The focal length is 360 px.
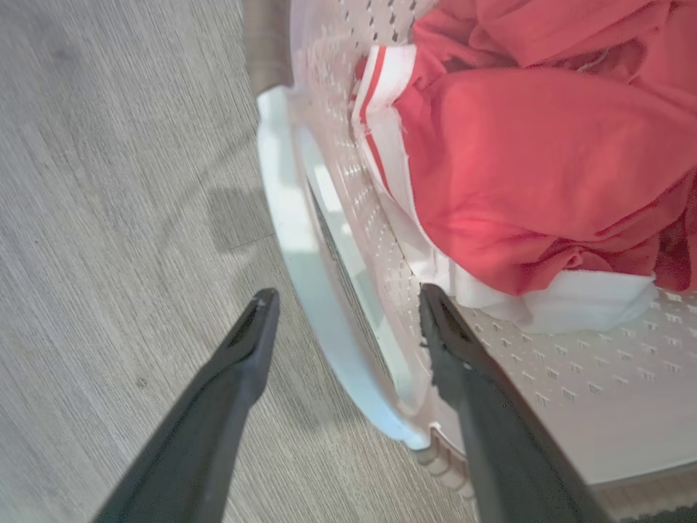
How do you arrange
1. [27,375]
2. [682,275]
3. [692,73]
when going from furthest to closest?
[27,375] > [682,275] > [692,73]

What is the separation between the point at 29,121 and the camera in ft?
0.872

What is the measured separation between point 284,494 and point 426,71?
37.7cm

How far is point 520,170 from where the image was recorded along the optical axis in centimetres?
18.1

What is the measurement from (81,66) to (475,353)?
0.323 m

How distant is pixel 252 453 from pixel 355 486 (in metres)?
0.104

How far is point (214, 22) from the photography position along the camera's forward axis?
0.774 feet

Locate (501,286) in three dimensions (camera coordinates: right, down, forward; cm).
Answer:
(8.6, 1.4, 19.8)

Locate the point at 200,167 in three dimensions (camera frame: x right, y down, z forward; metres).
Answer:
(-0.109, -0.069, 0.265)

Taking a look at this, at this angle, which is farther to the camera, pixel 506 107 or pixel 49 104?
pixel 49 104

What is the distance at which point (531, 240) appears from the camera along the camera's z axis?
0.629ft

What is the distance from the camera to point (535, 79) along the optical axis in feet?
0.555

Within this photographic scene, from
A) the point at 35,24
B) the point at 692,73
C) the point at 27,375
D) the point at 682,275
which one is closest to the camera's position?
the point at 692,73

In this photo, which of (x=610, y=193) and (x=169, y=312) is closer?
(x=610, y=193)

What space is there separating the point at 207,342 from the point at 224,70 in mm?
211

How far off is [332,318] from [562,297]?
154mm

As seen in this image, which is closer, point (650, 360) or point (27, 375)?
point (650, 360)

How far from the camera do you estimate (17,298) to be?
305mm

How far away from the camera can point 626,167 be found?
171mm

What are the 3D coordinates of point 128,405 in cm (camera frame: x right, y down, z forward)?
(-19.9, 13.0, 32.8)

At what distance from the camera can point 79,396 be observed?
0.329 m

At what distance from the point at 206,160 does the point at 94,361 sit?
0.681 ft

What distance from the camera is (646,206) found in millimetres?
180
